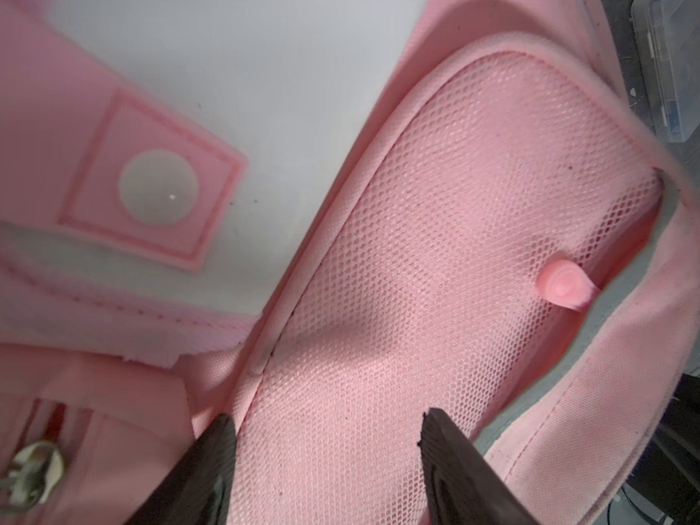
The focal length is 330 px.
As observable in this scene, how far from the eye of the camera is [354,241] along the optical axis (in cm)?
9.1

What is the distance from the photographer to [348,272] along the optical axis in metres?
0.094

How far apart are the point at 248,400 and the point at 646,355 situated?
156 millimetres

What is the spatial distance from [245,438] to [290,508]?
0.031m

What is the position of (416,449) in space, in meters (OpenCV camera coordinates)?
(0.024, 0.064, 0.124)

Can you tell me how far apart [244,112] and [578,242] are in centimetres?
11.7

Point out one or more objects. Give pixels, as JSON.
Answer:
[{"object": "pink mesh panel", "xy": [444, 274]}, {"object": "clear plastic box", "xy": [665, 72]}]

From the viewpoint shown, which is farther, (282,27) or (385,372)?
(385,372)

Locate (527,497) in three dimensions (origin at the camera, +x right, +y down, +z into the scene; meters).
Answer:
(0.079, 0.098, 0.155)

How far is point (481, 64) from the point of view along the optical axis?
8.7 centimetres

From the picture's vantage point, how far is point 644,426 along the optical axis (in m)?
0.146

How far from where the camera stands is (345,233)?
0.090m

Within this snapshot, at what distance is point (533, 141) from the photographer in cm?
10.1

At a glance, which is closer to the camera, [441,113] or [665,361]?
[441,113]

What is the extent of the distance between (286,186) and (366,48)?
3.6cm

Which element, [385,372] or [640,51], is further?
[640,51]

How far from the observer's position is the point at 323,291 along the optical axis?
0.309ft

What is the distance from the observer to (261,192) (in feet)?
0.252
